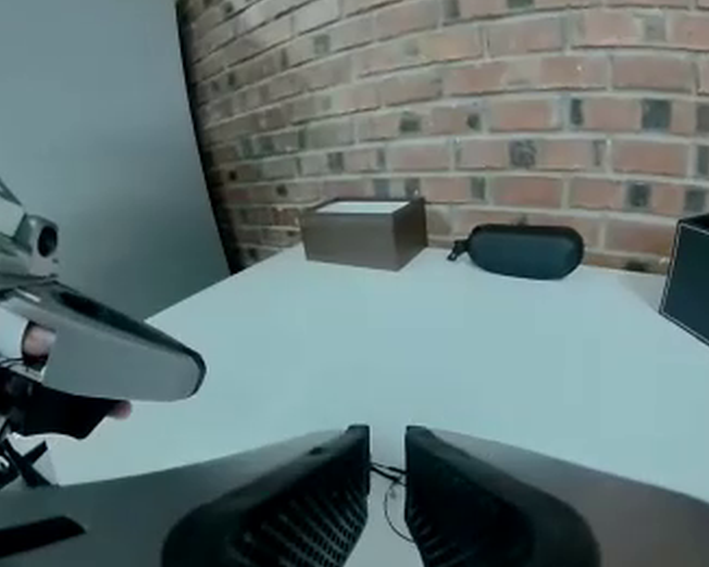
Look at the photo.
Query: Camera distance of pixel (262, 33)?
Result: approx. 60.1 centimetres
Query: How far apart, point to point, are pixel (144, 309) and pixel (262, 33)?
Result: approx. 68.7 centimetres
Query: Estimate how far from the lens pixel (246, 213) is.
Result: approx. 88.1 centimetres
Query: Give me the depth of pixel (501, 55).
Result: approx. 39.1 centimetres
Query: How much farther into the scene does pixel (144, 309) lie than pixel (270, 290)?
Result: approx. 19.3 centimetres
